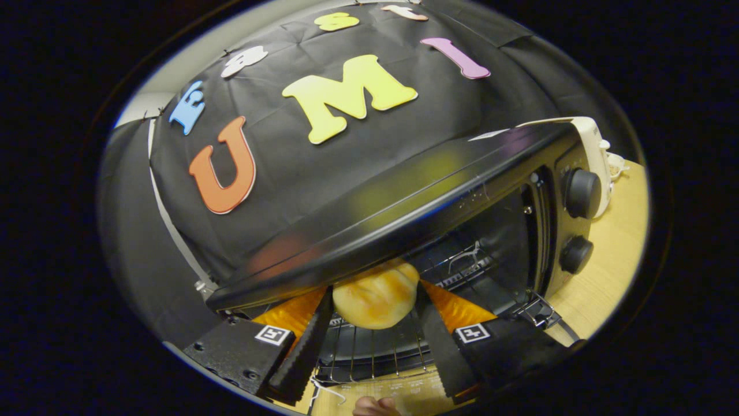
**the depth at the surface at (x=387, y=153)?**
17.5 inches

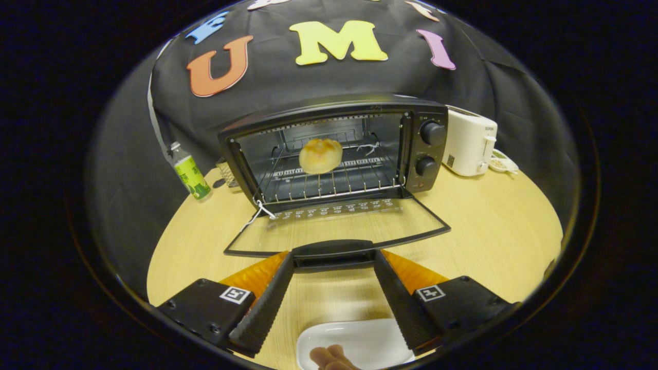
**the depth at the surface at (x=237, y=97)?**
17.3 inches

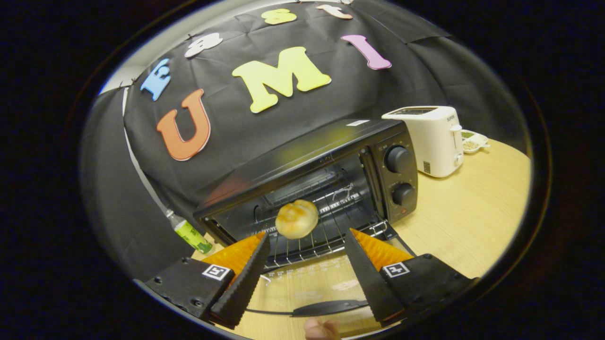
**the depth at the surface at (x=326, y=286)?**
7.2 inches

